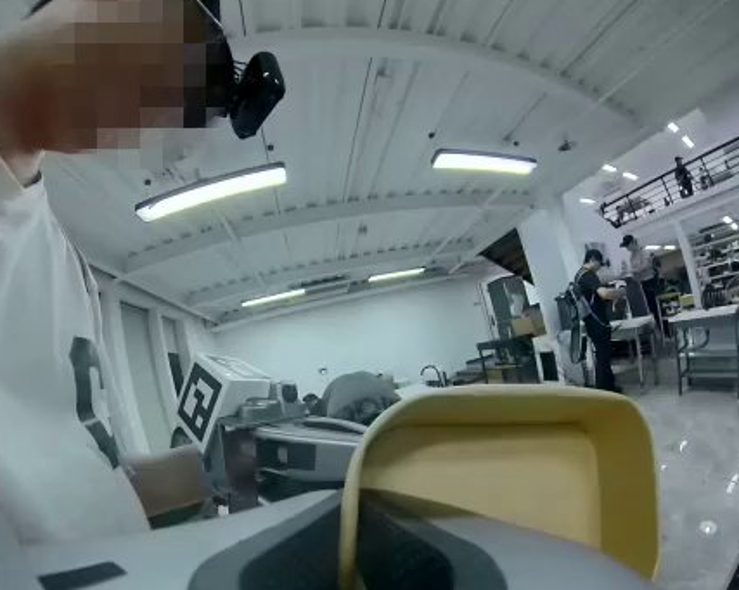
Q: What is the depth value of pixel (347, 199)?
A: Roughly 3.03 m from the viewpoint.
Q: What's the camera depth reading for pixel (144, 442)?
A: 1.85 m or so.
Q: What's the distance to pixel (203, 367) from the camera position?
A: Its depth is about 0.18 m.
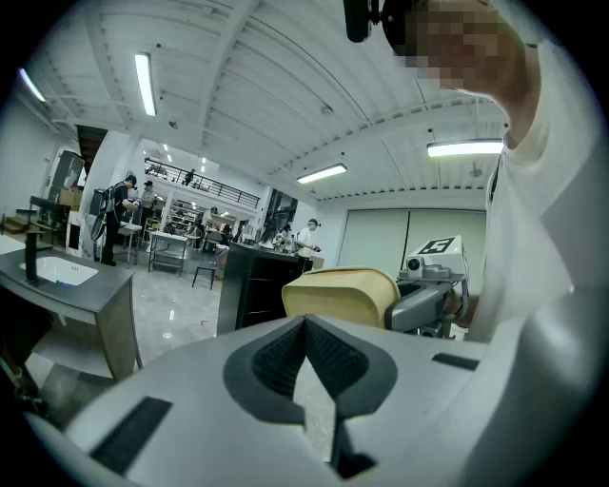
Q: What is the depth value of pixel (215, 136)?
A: Roughly 2.18 m from the viewpoint.
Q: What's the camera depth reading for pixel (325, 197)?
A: 4.49 m or so.
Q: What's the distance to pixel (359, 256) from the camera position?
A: Its depth is about 3.78 m.
